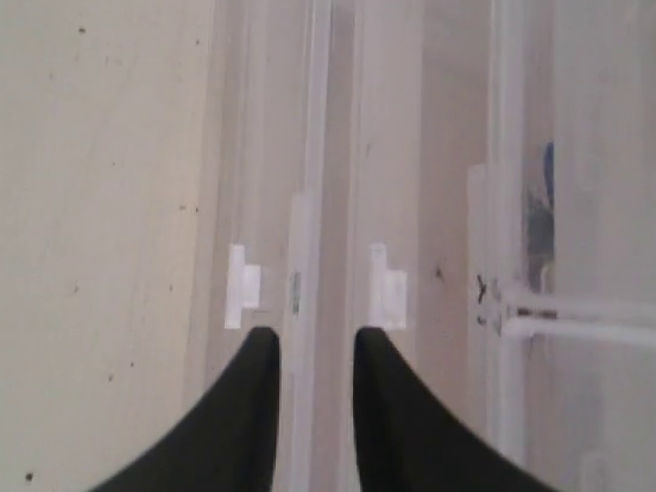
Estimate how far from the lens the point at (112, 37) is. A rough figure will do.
9 in
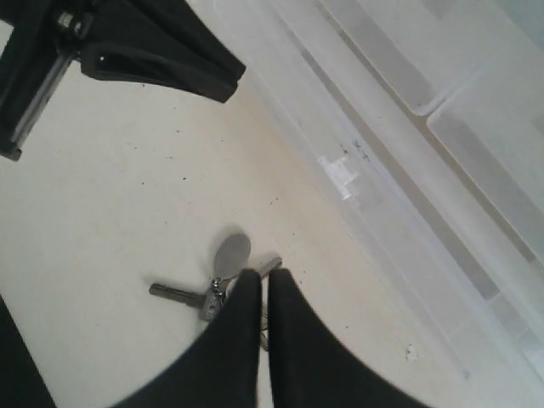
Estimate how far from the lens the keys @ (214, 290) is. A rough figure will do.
13 in
